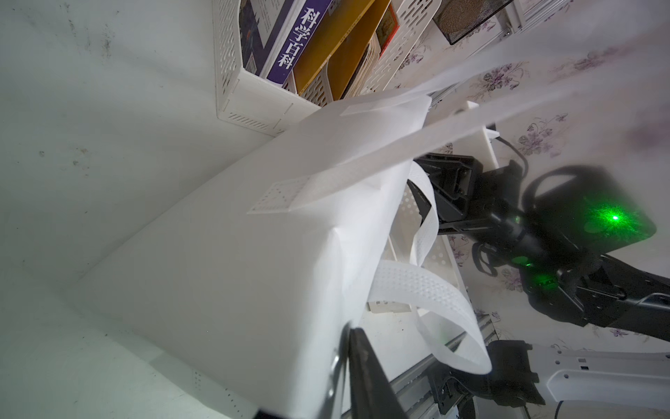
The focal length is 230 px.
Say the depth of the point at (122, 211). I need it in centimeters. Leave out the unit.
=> 23.3
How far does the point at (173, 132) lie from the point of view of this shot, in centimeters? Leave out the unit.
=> 29.4
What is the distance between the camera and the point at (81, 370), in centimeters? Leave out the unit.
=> 18.1
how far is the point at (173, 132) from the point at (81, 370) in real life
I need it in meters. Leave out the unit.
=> 0.235
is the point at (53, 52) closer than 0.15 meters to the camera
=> nope
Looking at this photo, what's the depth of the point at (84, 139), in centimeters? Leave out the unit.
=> 23.4
